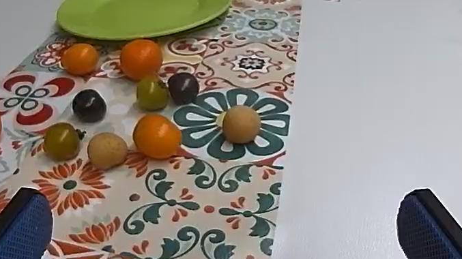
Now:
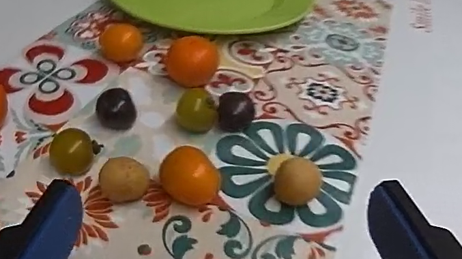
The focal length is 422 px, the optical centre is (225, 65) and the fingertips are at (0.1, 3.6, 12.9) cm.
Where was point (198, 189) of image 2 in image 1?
[165, 145]
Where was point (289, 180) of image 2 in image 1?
[234, 124]
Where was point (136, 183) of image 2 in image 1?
[117, 148]
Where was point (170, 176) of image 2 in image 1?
[141, 139]
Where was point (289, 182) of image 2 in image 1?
[234, 126]
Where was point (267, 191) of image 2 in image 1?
[220, 138]
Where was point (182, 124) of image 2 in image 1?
[143, 106]
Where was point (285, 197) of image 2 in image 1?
[234, 138]
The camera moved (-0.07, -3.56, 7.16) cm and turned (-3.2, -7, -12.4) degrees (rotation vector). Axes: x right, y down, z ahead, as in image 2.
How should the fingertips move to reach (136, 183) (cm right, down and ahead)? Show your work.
Same point in image 1: (117, 148)
Lens distortion: small
Without the rotation = (117, 148) rotated by (3.2, 7, 12.4) degrees = (159, 103)
Parallax in y = 103 - 183 = -80 px
Pixels from centre = 103 - 65 = 38 px
Depth = (focal length * move down - pixels from centre * move ahead) / parallax = (422 * (-3.56) - 38 * 7.16) / (-80) = (-1502.32 - 272.08) / (-80) = -1774.4 / (-80) = 22.2 cm
Right of the camera ≈ -4.9 cm
Down from the camera ≈ 6.4 cm
From the fingertips = (right, down, depth) - fingertips = (-4.9, 6.4, 22.2) - (0.1, 3.6, 12.9) = (-5.0, 2.8, 9.3) cm
Would the fingertips close on that exact spot? no
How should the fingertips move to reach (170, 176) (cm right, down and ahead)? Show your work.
Same point in image 1: (141, 139)
Lens distortion: small
Without the rotation = (141, 139) rotated by (3.2, 7, 12.4) degrees = (183, 100)
Parallax in y = 100 - 176 = -76 px
Pixels from centre = 100 - 65 = 35 px
Depth = (focal length * move down - pixels from centre * move ahead) / parallax = (422 * (-3.56) - 35 * 7.16) / (-76) = (-1502.32 - 250.6) / (-76) = -1752.92 / (-76) = 23.1 cm
Right of the camera ≈ -3.1 cm
Down from the camera ≈ 6.3 cm
From the fingertips = (right, down, depth) - fingertips = (-3.1, 6.3, 23.1) - (0.1, 3.6, 12.9) = (-3.2, 2.7, 10.2) cm
Would the fingertips close on that exact spot? no
